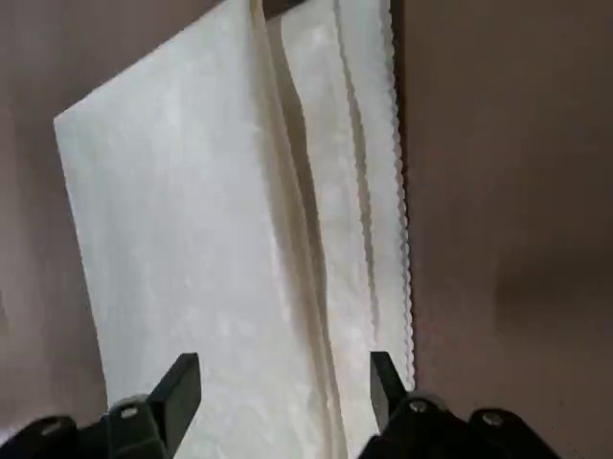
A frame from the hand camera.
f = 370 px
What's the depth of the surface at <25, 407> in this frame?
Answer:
Around 72.3 centimetres.
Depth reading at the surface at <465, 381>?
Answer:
The depth is 17.7 centimetres.
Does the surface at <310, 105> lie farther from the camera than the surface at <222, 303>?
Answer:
no
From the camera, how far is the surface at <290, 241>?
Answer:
The camera is 23.1 centimetres from the surface at <290, 241>.
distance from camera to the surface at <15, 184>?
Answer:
The camera is 56.7 centimetres from the surface at <15, 184>.
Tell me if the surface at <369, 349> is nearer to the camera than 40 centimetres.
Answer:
yes
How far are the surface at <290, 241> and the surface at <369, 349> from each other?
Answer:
That's roughly 7.9 centimetres.
